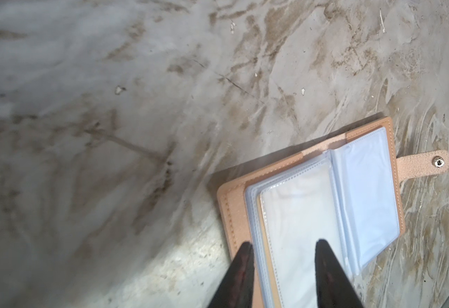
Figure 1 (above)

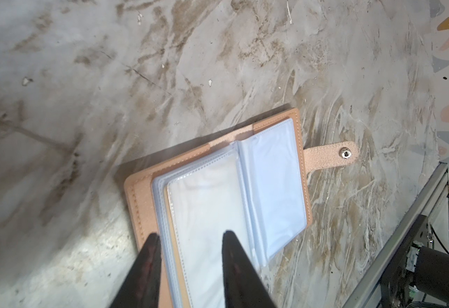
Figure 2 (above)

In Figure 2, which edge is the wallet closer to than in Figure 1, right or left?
left
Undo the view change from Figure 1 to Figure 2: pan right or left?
left
